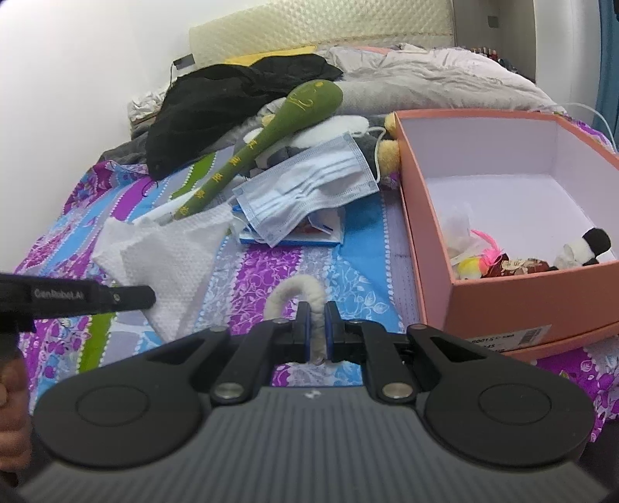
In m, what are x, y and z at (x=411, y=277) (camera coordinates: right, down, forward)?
(0.105, 0.041, 0.300)

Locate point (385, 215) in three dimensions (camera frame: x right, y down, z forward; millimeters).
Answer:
(99, -34, 394)

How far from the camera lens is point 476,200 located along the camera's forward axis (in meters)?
0.378

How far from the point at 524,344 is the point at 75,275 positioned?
0.678 metres

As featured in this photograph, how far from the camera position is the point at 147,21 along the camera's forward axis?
139.3 centimetres

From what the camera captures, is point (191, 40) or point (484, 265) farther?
point (191, 40)

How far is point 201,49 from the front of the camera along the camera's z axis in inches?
62.76

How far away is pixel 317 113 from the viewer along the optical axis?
1.396 feet

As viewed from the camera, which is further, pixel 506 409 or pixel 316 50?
pixel 316 50

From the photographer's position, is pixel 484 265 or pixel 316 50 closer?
pixel 484 265

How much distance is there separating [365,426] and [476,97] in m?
0.798

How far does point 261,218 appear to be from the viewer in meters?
0.359

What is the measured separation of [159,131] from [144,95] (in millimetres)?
1428

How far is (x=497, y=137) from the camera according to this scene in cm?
37.7

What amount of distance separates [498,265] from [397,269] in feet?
0.378

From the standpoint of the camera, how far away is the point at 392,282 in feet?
0.986

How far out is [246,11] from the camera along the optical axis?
4.721 feet

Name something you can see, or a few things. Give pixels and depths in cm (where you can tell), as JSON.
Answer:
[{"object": "orange box", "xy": [499, 298], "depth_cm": 14.1}, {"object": "grey quilt", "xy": [426, 77]}, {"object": "cream woolly cord", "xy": [298, 292]}]
